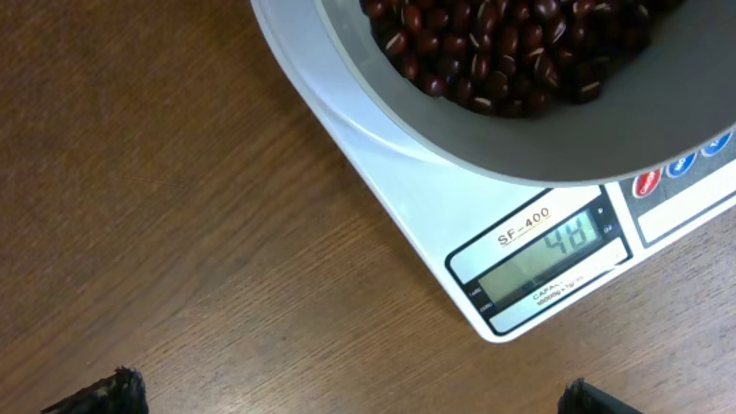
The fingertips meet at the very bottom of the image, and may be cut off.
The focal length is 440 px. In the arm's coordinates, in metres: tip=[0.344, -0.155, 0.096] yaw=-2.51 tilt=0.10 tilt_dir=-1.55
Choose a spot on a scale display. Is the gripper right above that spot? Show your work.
Scale display: at (572, 237)
Where the gripper would land: (344, 235)
Offset right in the image ≈ 0.093 m
Offset up in the image ≈ 0.005 m
Image right, in the arm's axes = (cos(yaw), sin(yaw)) = (cos(-2.51), sin(-2.51)) = (-0.807, -0.590)
Image up, in the arm's axes = (-sin(yaw), cos(yaw)) = (0.590, -0.807)
Move = offset right × image right + offset up × image up = 0.093 × (-0.807, -0.590) + 0.005 × (0.590, -0.807) = (-0.072, -0.059) m
Goal = tip + move = (0.344, -0.155) + (-0.072, -0.059) = (0.272, -0.214) m
Length of the move = √((-0.072)² + (-0.059)²) = 0.093 m
Lined up (within 0.02 m)? 0.093 ≥ 0.02, so no
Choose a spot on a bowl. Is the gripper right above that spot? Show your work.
Bowl: at (714, 68)
Where the gripper would land: (344, 235)
Offset right in the image ≈ 0.088 m
Offset up in the image ≈ 0.069 m
Image right, in the arm's axes = (cos(yaw), sin(yaw)) = (cos(-2.51), sin(-2.51)) = (-0.807, -0.590)
Image up, in the arm's axes = (-sin(yaw), cos(yaw)) = (0.590, -0.807)
Move = offset right × image right + offset up × image up = 0.088 × (-0.807, -0.590) + 0.069 × (0.590, -0.807) = (-0.030, -0.108) m
Goal = tip + move = (0.344, -0.155) + (-0.030, -0.108) = (0.314, -0.263) m
Length of the move = √((-0.030)² + (-0.108)²) = 0.112 m
Lined up (within 0.02 m)? 0.112 ≥ 0.02, so no
